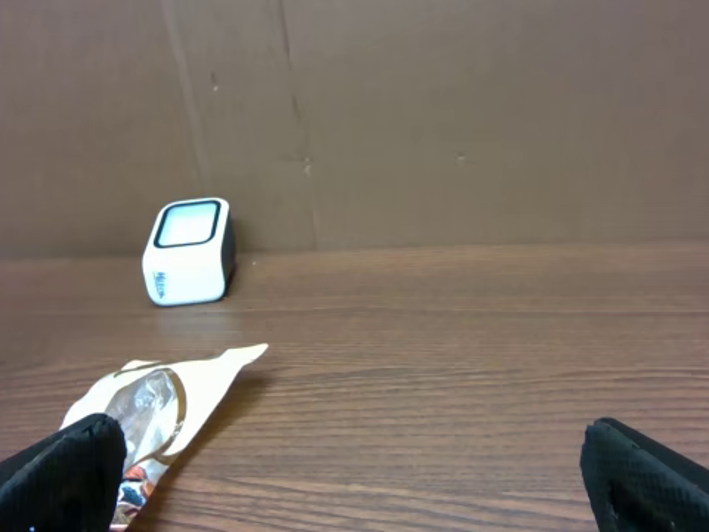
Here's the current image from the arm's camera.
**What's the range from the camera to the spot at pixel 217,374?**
About 36.4 centimetres.

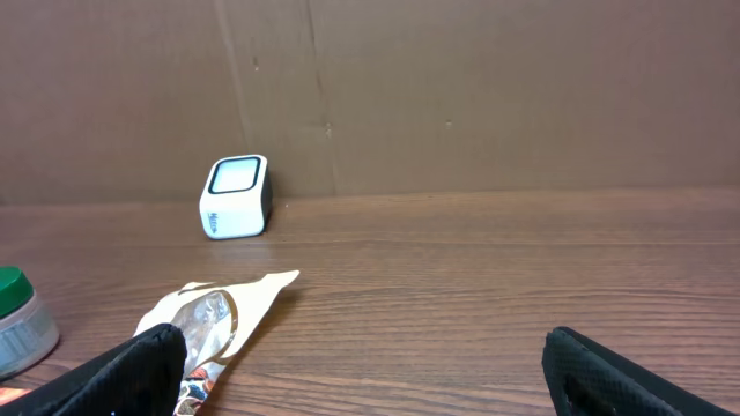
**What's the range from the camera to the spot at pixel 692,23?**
About 46.2 centimetres.

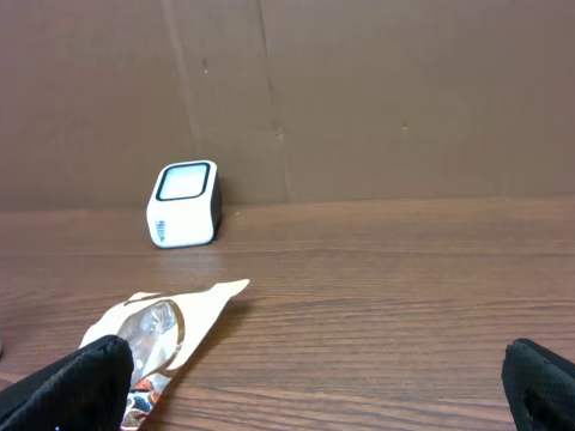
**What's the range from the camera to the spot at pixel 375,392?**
About 29.4 centimetres.

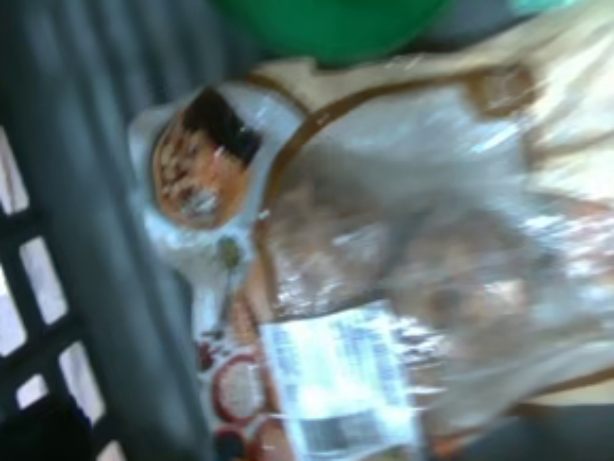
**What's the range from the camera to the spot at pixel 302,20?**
About 14.2 centimetres.

